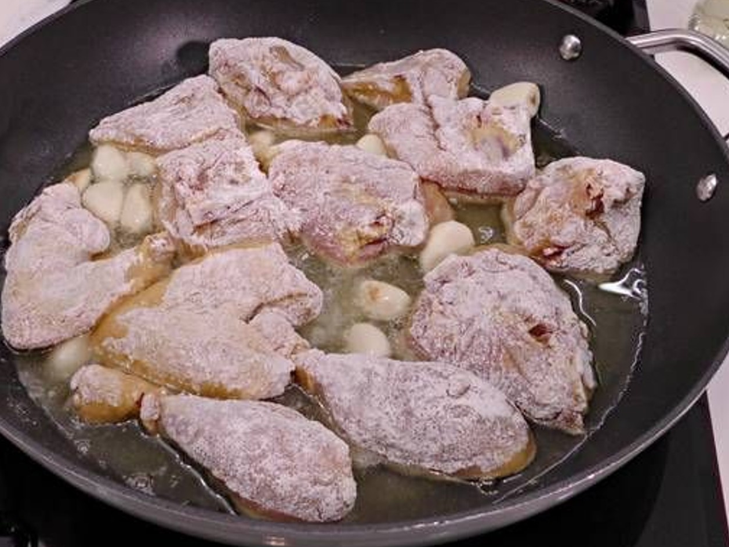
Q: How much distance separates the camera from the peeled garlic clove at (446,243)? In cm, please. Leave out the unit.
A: 71.1
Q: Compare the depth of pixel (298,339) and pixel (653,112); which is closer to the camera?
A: pixel (298,339)
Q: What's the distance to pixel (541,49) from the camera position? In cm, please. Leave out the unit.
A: 81.7
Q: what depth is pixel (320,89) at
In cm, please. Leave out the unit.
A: 77.6
